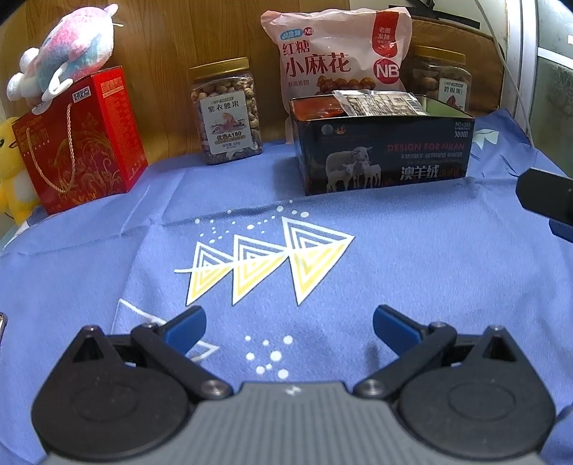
Can you see whether the blue cloth at column 412, row 271 or the dark box at column 383, row 153 is farther from the camera? Answer: dark box
Which object lies further away from the lens, the red gift box at column 78, row 139 or the point at column 345, row 297? Answer: red gift box at column 78, row 139
How far does the camera sit from the pink snack bag at column 337, row 53 (m)? Number only. Answer: 0.311
Please tell me whether the point at column 221, row 48 or the point at column 491, row 167 is farther from the camera. Answer: point at column 221, row 48
How much distance lies between the pink snack bag at column 337, row 53 and the blue cloth at column 412, row 271, point to point (m)? Number only. Answer: 0.324
Does the camera see the point at column 350, row 253 at a greater distance than the nut jar at column 225, row 110? Answer: no
Work out how far the point at column 517, row 204 is from the camera's viewpoint. Report lengths in m. Number only. Answer: 0.229
How far away from the viewer does the point at column 430, row 320 sit (m)? Number only. Answer: 0.156
